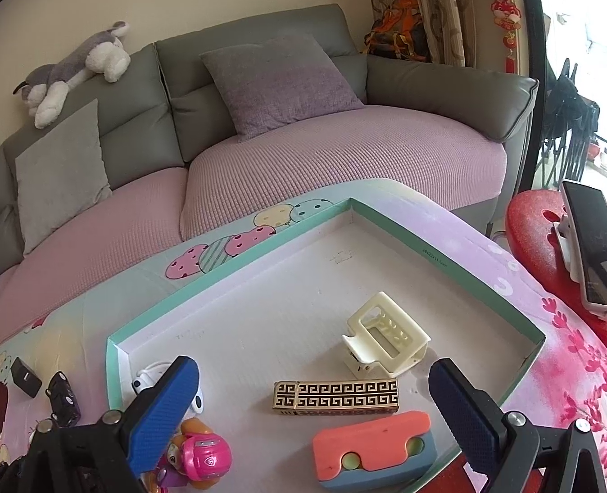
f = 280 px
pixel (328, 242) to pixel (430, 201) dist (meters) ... 0.17
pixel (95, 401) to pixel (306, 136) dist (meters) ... 0.64
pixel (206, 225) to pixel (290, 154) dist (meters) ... 0.22
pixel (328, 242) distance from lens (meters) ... 0.28
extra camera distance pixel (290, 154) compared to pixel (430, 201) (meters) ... 0.19
